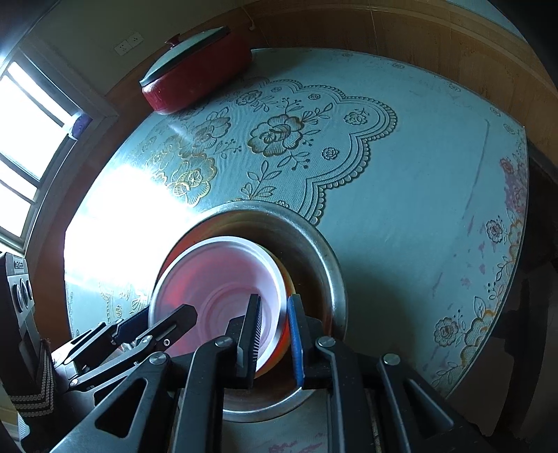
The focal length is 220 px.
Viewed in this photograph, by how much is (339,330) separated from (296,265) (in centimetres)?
6.1

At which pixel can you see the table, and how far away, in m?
(401, 209), 0.186 m

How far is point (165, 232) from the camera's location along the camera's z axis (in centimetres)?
28.7

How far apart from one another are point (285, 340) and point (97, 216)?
0.593m

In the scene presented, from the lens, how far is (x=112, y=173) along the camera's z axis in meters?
0.494

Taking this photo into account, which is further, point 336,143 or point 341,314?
point 336,143

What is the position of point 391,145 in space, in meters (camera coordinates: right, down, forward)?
(0.143, -0.119, 0.215)

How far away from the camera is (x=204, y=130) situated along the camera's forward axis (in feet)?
1.190

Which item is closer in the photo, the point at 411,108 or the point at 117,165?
the point at 411,108

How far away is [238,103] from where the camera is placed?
1.190ft

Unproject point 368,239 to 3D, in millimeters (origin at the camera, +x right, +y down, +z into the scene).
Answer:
(88, -3, 189)

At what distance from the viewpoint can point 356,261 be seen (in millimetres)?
185

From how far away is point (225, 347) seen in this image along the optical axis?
74 millimetres

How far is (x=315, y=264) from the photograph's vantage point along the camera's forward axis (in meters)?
0.145

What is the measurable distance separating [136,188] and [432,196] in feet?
1.677

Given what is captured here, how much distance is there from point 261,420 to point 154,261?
9.97 inches

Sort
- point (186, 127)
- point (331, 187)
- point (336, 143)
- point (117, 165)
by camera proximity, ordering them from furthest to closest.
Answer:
point (117, 165)
point (186, 127)
point (336, 143)
point (331, 187)

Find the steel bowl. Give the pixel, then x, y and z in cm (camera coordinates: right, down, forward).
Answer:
[324,251], at (3.3, 0.6, 13.9)

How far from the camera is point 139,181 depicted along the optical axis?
1.262ft
